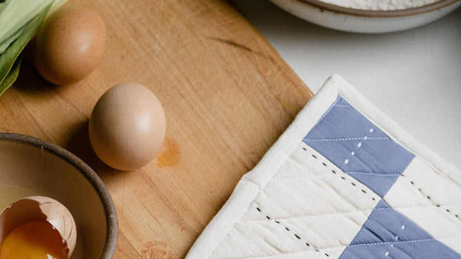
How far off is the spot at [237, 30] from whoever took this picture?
84.6 cm

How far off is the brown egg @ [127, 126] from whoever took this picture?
74.8 cm

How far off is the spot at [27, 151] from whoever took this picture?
73.4 cm

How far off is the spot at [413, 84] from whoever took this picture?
85.9 cm

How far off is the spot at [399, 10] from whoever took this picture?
81.3 cm

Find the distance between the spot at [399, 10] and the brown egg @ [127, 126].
21.6 cm

